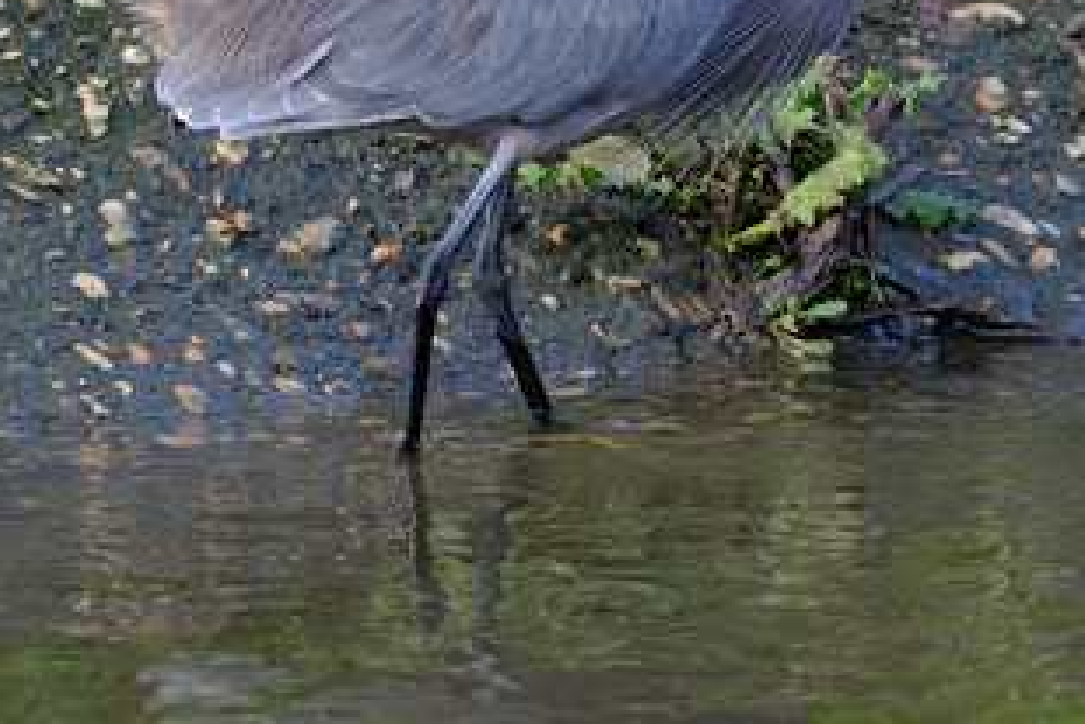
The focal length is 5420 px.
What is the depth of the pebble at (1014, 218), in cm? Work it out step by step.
Edge pixels: (982, 207), (1041, 233)
Actual size ≈ 16.2 cm
Apparent size = √((1041 - 982)² + (233 - 207)²) = 64 px
Distance = focal length · actual size / apparent size = 5420 · 16.2 / 64 = 1371.9 cm
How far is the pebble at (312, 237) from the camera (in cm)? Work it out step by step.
Edge pixels: (287, 255), (340, 220)
Actual size ≈ 14.9 cm
Apparent size = √((340 - 287)² + (255 - 220)²) = 64 px
Distance = focal length · actual size / apparent size = 5420 · 14.9 / 64 = 1261.8 cm
